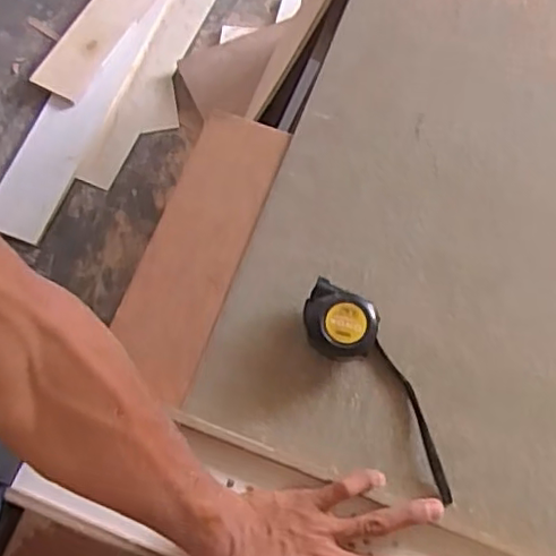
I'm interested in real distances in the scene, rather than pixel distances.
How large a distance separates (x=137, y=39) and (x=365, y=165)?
3.630ft

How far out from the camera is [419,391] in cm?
61.2

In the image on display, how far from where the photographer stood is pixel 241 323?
0.626m

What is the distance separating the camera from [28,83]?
5.124 ft

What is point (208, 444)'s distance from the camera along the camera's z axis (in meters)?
0.578

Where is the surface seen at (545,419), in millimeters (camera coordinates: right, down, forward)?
(228, 119, 602)

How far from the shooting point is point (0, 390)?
0.347 meters

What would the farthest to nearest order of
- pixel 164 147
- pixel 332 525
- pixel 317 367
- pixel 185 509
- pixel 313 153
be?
pixel 164 147, pixel 313 153, pixel 317 367, pixel 332 525, pixel 185 509

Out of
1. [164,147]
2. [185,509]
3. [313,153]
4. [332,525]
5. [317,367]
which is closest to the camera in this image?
[185,509]

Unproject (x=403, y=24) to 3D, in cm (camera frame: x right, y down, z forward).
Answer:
(13.3, -27.0, 71.5)

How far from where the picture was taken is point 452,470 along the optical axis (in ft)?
1.962

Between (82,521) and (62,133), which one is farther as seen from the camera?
(62,133)

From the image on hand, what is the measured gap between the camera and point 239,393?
612 mm

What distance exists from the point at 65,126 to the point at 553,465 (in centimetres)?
129.1

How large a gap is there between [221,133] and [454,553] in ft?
1.380

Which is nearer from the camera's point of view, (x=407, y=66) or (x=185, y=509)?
(x=185, y=509)

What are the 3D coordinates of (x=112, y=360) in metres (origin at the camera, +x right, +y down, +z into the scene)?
(-0.094, 0.046, 0.396)

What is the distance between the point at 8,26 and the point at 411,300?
1.420 metres

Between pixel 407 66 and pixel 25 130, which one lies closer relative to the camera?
pixel 407 66

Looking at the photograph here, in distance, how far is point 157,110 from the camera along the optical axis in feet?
5.113

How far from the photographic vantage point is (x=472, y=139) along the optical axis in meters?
0.693

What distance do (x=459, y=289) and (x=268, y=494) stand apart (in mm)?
253

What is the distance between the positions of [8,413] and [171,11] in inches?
57.12
